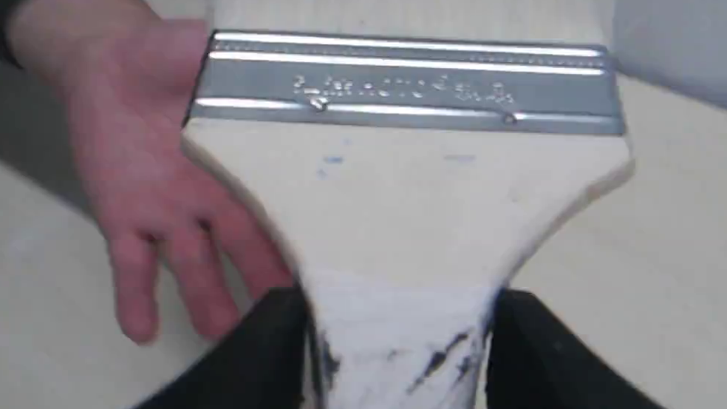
Q: Checking: how far is the paintbrush at x=405, y=195 from my camera right now?
Options: 11.2 cm | 5.2 cm | 51.4 cm | 24.0 cm
A: 11.2 cm
Q: Is the camera more than 100 cm away from the spot at x=96, y=319?
Options: Yes | No
A: No
Q: Quick one: depth of the spot at x=391, y=185?
Options: 11.3 cm | 19.4 cm
A: 11.3 cm
Q: How far apart are the spot at x=120, y=233 and the paintbrush at x=405, y=195 in real space, point to point?
Options: 32.9 cm | 20.5 cm
A: 20.5 cm
